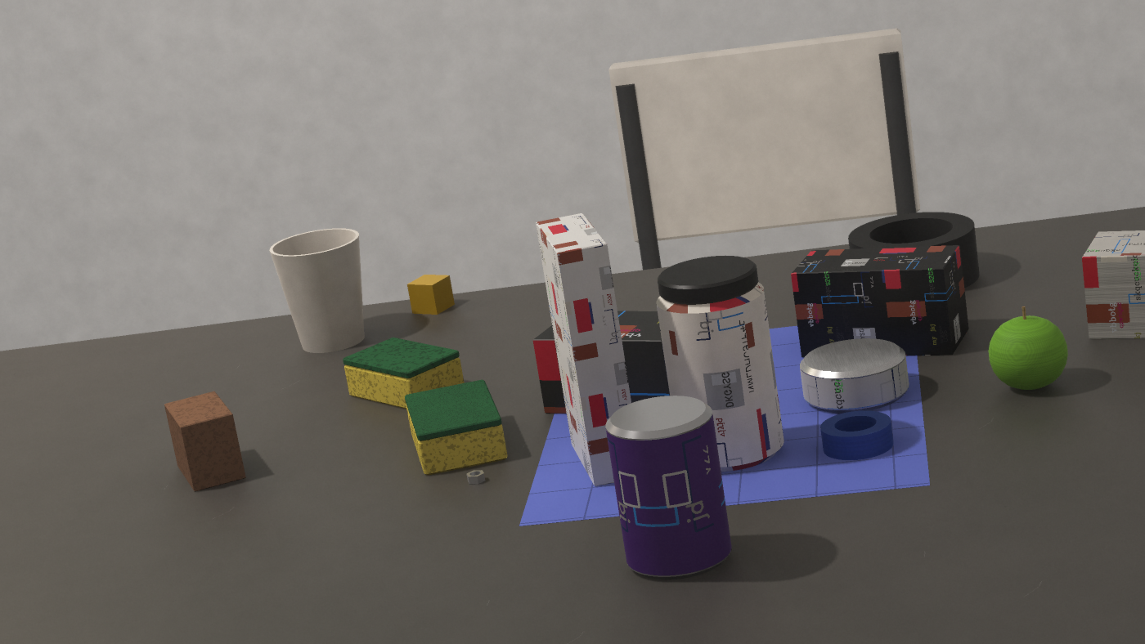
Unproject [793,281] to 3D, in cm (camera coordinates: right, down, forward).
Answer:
(18.7, -3.4, 199.2)

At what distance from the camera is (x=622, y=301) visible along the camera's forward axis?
7.366ft

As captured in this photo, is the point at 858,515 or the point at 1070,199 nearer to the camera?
the point at 858,515

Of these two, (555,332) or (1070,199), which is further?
(1070,199)

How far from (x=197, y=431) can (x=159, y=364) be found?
37.8cm

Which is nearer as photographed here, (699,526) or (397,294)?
(699,526)

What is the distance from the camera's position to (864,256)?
200.4cm

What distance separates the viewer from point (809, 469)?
177.2cm

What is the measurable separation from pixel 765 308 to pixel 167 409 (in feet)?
1.711

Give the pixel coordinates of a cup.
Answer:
(322, 287)

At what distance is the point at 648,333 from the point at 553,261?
0.174 meters

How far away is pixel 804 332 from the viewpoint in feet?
6.576

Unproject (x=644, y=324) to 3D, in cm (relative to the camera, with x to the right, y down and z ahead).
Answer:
(5.9, 0.2, 195.2)

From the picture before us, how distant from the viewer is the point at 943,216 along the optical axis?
2181mm

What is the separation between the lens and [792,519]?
1688 millimetres

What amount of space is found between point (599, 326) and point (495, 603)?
24.8cm

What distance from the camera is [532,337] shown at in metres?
2.179

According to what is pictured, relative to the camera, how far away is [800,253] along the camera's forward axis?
2305 mm
